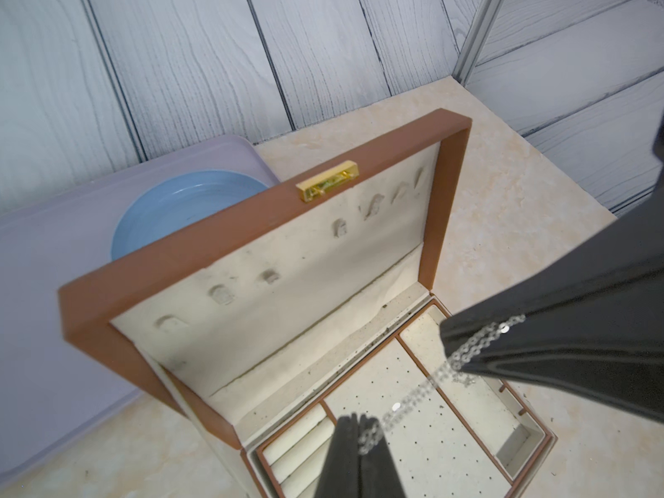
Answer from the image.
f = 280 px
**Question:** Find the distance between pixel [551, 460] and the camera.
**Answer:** 280 millimetres.

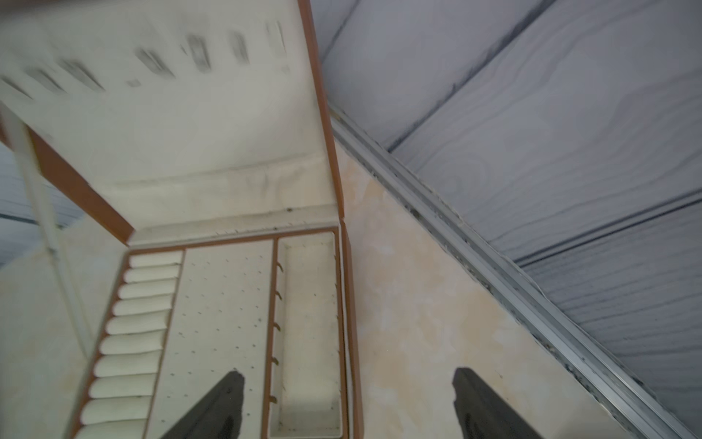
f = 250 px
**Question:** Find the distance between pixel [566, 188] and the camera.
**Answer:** 213 millimetres.

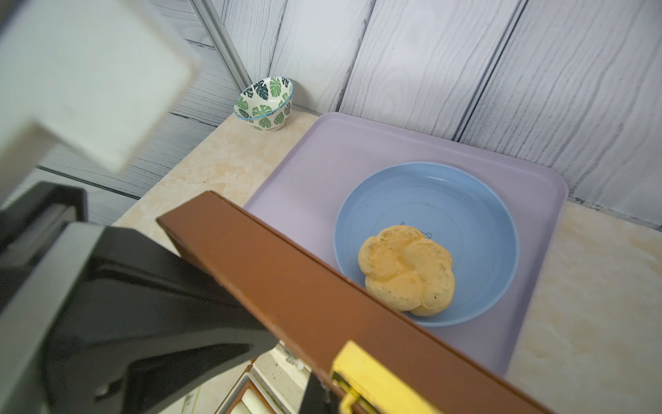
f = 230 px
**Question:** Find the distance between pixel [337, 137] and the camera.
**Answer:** 414 millimetres.

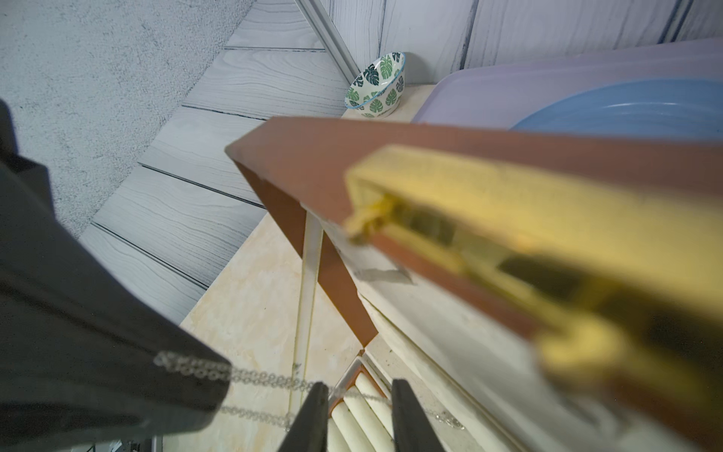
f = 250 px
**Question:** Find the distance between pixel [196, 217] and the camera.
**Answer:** 534 millimetres.

